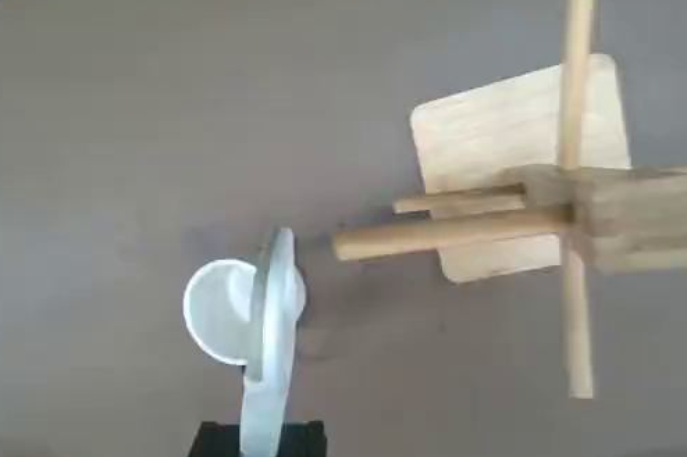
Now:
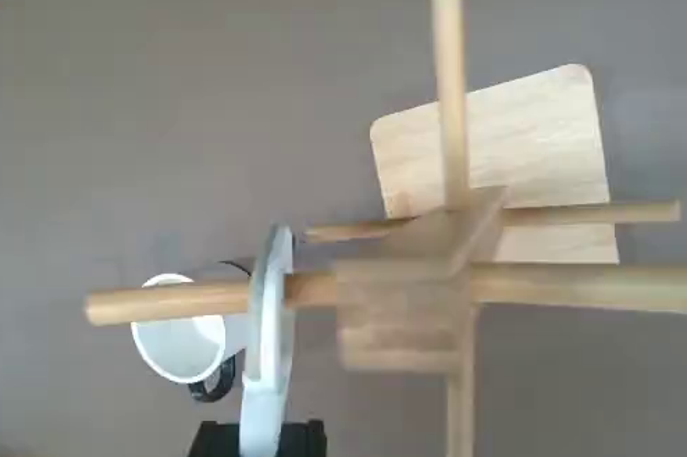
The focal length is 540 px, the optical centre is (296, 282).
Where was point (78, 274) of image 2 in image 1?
[105, 269]
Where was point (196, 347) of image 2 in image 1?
[240, 333]
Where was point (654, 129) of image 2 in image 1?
[668, 111]
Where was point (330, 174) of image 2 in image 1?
[368, 160]
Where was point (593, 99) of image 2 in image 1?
[616, 85]
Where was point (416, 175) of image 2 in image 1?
[454, 158]
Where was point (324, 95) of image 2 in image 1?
[361, 86]
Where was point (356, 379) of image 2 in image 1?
[397, 353]
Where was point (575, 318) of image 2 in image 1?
[600, 283]
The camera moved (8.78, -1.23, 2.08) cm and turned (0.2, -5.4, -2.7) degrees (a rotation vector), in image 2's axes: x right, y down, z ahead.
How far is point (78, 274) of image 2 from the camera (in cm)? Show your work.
Same point in image 1: (105, 269)
Lens distortion: small
With the camera's turn undone = (105, 269) rotated by (-0.2, 5.4, 2.7) degrees = (161, 264)
Shift in x = 161 - 78 = 83 px
Pixels from centre = 161 - 296 = -135 px
Depth = (focal length × move right - pixels from centre × move ahead) / shift = (540 × 8.78 - (-135) × 2.08) / 83 = (4741.2 - (-280.8)) / 83 = 5022 / 83 = 60.5 cm
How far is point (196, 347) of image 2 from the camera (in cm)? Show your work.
Same point in image 1: (240, 333)
Lens distortion: small
With the camera's turn undone = (240, 333) rotated by (-0.2, 5.4, 2.7) degrees = (289, 333)
Shift in x = 289 - 196 = 93 px
Pixels from centre = 289 - 296 = -7 px
Depth = (focal length × move right - pixels from centre × move ahead) / shift = (540 × 8.78 - (-7) × 2.08) / 93 = (4741.2 - (-14.56)) / 93 = 4755.76 / 93 = 51.1 cm
